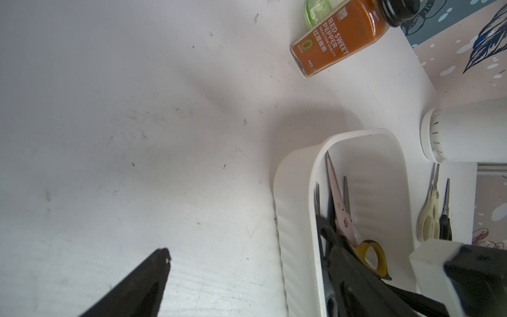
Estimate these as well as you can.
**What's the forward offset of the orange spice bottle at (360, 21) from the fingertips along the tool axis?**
0.124 meters

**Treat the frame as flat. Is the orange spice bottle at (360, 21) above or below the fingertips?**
above

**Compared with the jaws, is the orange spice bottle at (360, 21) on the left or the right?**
right

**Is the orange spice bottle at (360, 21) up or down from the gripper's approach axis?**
up

